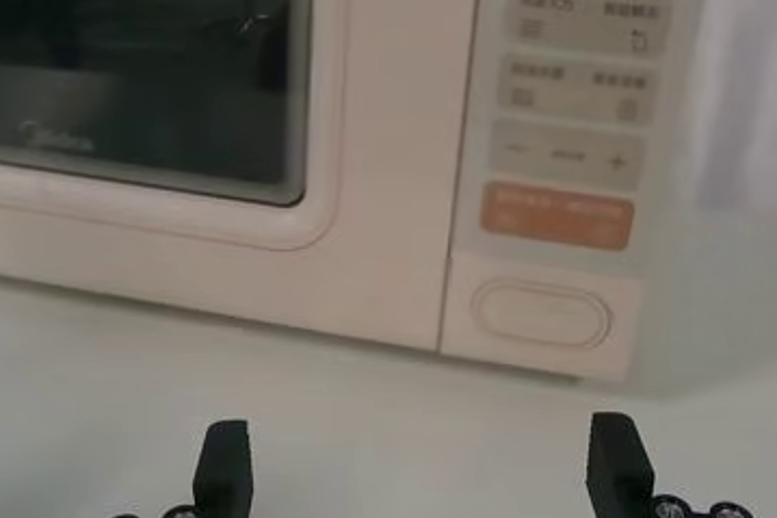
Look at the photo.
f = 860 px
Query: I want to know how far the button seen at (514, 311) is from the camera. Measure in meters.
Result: 0.354 meters
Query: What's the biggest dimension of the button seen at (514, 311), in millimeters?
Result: 56 millimeters
